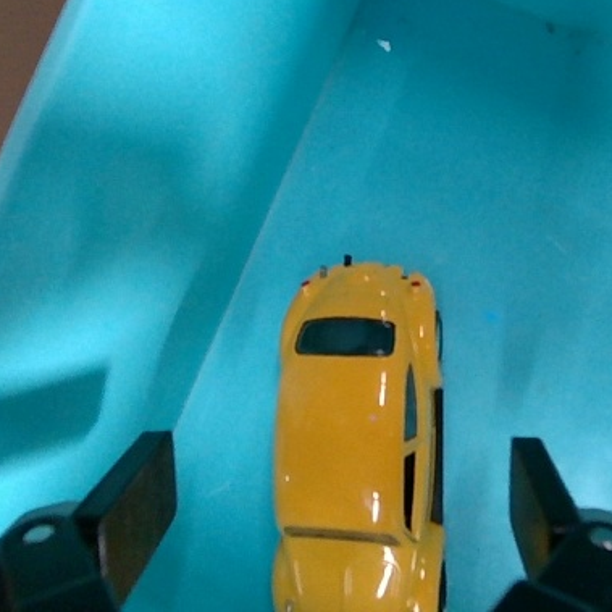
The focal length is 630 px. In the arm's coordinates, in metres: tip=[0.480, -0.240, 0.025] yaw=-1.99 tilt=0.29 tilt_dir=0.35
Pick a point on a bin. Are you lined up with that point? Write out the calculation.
Bin: pixel (62, 160)
Spot straight below the gripper: (347, 454)
Gap right in the picture ≈ -0.039 m
Gap up in the picture ≈ 0.068 m
Picture right, in the arm's axes = (cos(yaw), sin(yaw)) = (cos(-1.99), sin(-1.99)) = (-0.407, -0.913)
Picture up, in the arm's axes = (-sin(yaw), cos(yaw)) = (0.913, -0.407)
Move = gap right * picture right + gap up * picture up = -0.039 * (-0.407, -0.913) + 0.068 * (0.913, -0.407) = (0.078, 0.008) m
Target = tip + move = (0.480, -0.240) + (0.078, 0.008) = (0.558, -0.232) m
Distance to move = sqrt(0.078^2 + 0.008^2) = 0.078 m
Lined up (within 0.02 m)? 0.078 >= 0.02, so no
